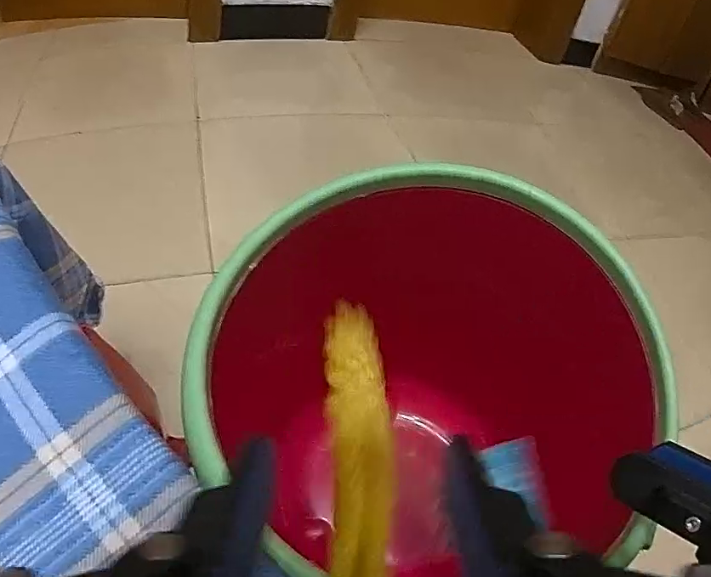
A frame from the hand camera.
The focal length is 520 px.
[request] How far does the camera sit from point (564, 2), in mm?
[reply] around 1700 mm
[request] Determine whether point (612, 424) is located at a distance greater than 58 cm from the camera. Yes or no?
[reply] no
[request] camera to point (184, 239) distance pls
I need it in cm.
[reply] around 95.4 cm
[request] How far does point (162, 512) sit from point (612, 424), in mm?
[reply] around 245 mm
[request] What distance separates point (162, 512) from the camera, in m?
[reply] around 0.141 m
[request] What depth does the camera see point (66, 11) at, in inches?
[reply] around 58.3 in
